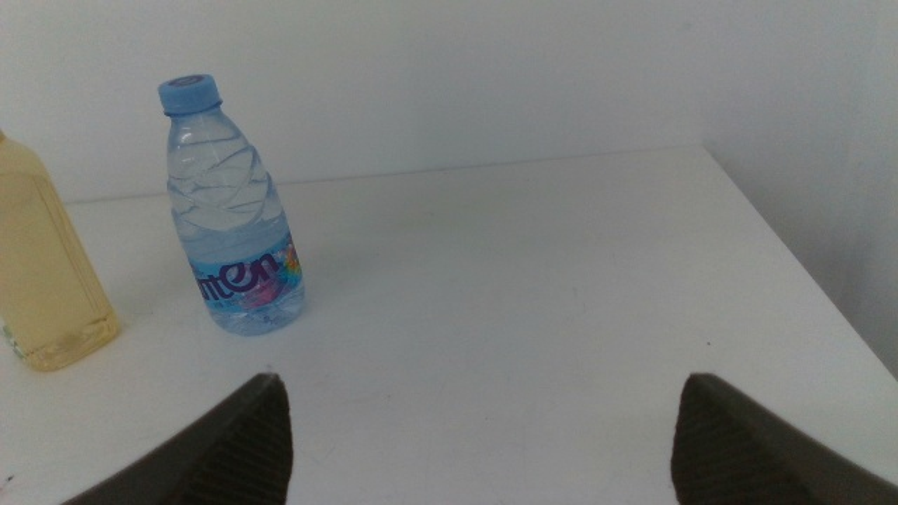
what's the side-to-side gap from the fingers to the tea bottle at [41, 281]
10.2 inches left

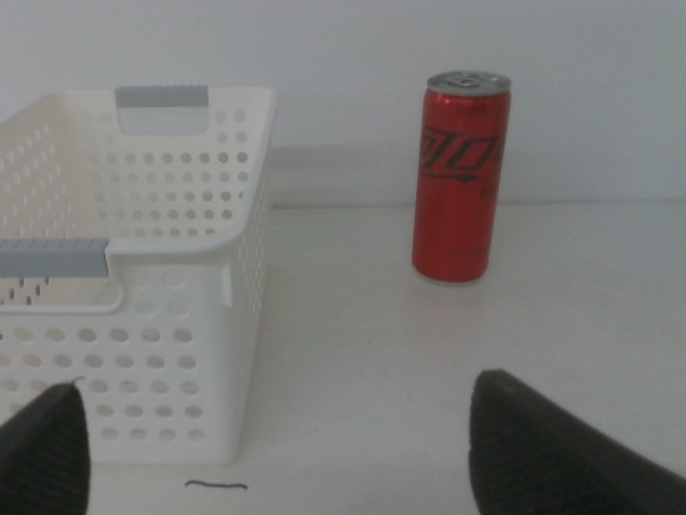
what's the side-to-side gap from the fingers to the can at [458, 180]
5.2 inches right

